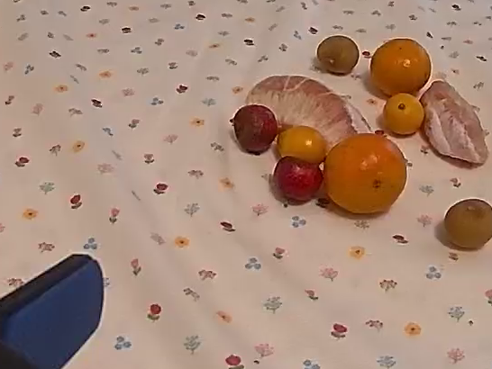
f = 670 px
- Which one's further back, the small orange located at (401, 67) or the large orange located at (366, 173)?
A) the small orange B) the large orange
- A
- how wide the large orange located at (366, 173) is?
A) 2.6 centimeters B) 1.6 centimeters C) 1.0 centimeters D) 4.2 centimeters
- D
- What's the distance to the red fruit located at (255, 128) from the camera position?
A) 77.6 centimeters B) 37.6 centimeters C) 18.2 centimeters D) 8.8 centimeters
- B
